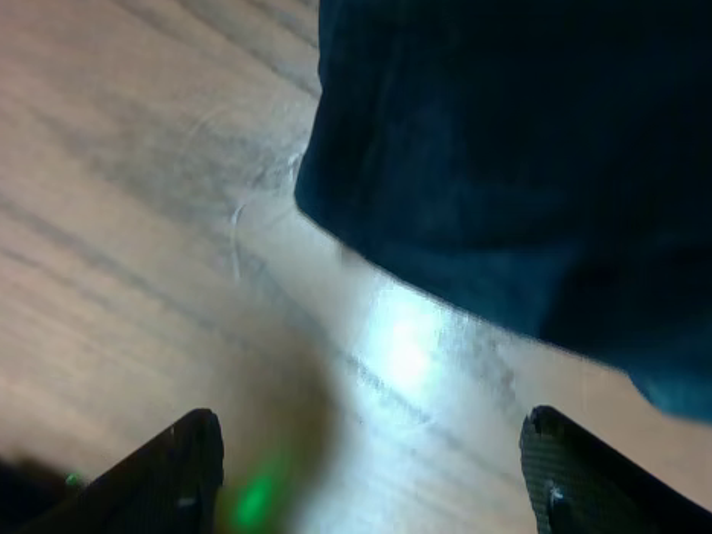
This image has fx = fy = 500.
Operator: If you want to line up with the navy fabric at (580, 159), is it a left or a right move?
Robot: Right.
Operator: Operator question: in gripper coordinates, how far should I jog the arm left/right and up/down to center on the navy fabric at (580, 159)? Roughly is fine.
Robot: 4 centimetres to the right, 5 centimetres up.
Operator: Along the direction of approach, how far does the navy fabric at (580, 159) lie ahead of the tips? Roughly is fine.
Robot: 3 centimetres.
